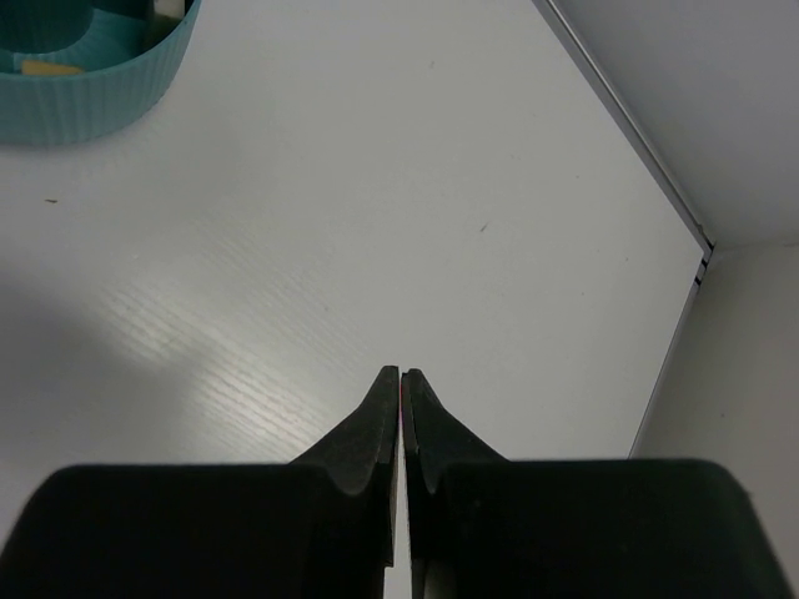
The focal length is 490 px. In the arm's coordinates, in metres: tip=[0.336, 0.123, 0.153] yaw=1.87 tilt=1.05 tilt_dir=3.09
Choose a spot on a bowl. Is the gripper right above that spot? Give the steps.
Bowl: at (88, 87)
Where the gripper would land: (254, 364)
Gap right in the image ~ -0.088 m
Gap up in the image ~ 0.109 m
Image right, in the arm's axes = (cos(yaw), sin(yaw)) = (cos(1.87), sin(1.87)) = (-0.295, 0.956)
Image up, in the arm's axes = (-sin(yaw), cos(yaw)) = (-0.956, -0.295)
Move = gap right * image right + gap up * image up = -0.088 * (-0.295, 0.956) + 0.109 * (-0.956, -0.295) = (-0.078, -0.116) m
Goal = tip + move = (0.336, 0.123) + (-0.078, -0.116) = (0.258, 0.007) m
Length of the move = sqrt((-0.078)**2 + (-0.116)**2) = 0.140 m
Lined up (within 0.02 m)? 0.140 >= 0.02, so no
